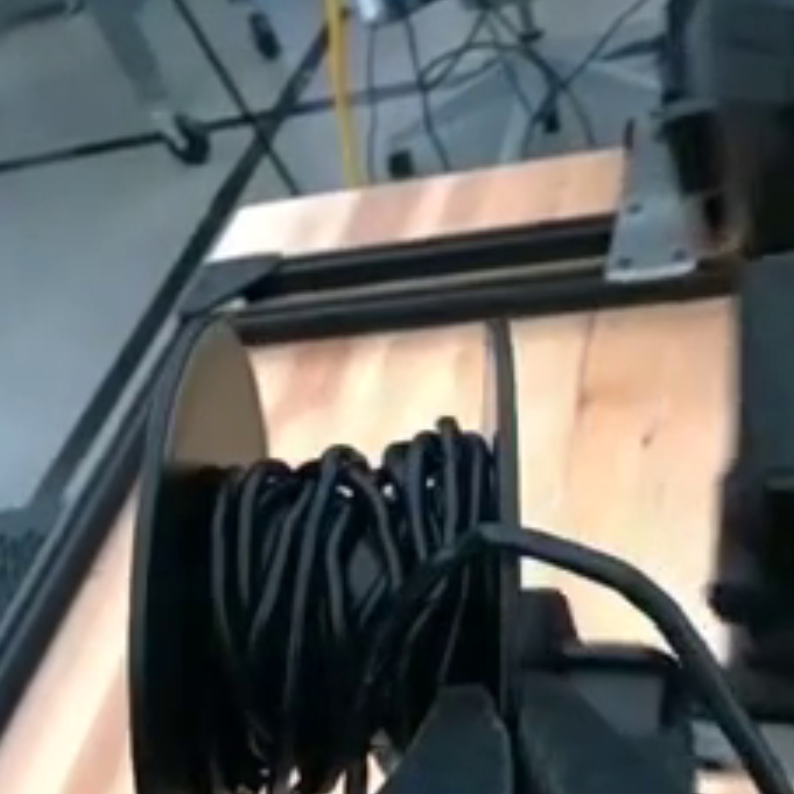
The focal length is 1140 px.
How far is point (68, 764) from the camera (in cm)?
55.7
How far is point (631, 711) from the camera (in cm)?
19.1
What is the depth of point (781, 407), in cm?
15.9
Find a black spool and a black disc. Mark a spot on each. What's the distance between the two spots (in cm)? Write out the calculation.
Black spool: at (278, 547), depth ≈ 12.8 cm
Black disc: at (169, 662), depth ≈ 12.2 cm
Offset in the image plane ≈ 1.7 cm
Depth offset = 12.8 - 12.2 = 0.6 cm
Distance = √(offset in the image plane² + depth offset²) = √(1.7² + 0.6²) = 1.8 cm
